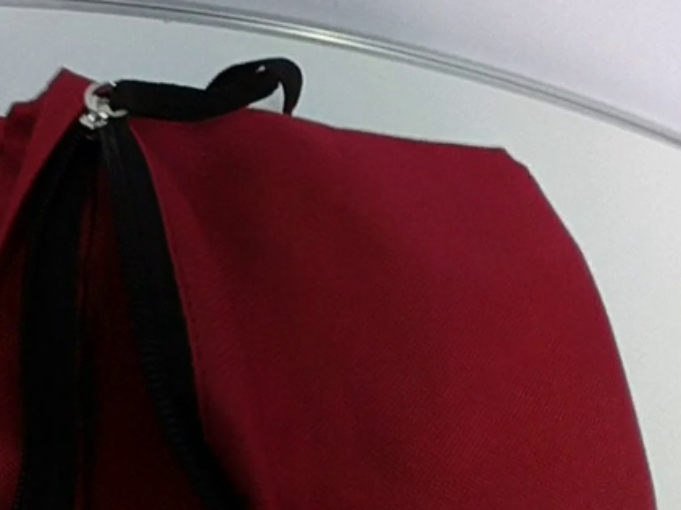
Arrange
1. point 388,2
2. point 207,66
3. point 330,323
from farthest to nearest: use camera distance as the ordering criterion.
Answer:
1. point 388,2
2. point 207,66
3. point 330,323

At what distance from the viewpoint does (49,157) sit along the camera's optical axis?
12.7 cm

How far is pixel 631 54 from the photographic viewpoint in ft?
1.434

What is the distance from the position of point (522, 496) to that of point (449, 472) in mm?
22

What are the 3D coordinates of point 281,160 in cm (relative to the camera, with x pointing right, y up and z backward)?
(-1.7, 2.8, -16.2)

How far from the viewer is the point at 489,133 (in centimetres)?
40.0

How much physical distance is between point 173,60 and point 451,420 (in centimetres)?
32.3

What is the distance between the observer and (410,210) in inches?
6.69

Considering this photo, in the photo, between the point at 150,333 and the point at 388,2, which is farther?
the point at 388,2

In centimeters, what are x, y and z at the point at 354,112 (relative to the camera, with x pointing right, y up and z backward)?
(1.0, 9.8, -37.5)

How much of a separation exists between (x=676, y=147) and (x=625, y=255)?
18.5 centimetres

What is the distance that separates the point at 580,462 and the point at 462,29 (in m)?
0.390

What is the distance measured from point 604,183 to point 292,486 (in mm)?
384

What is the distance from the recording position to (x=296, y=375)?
12.9cm

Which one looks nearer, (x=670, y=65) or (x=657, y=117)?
(x=670, y=65)

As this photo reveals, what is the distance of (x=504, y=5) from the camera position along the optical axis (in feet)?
1.353

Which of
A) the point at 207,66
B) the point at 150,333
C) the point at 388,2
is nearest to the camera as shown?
the point at 150,333

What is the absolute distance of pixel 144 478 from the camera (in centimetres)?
10.5

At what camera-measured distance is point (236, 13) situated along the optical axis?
421mm

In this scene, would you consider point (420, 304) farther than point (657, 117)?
No

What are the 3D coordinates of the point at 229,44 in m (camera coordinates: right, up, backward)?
(-0.078, 0.154, -0.381)

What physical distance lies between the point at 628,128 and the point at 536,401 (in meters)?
0.444

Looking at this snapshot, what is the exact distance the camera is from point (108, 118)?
0.430ft
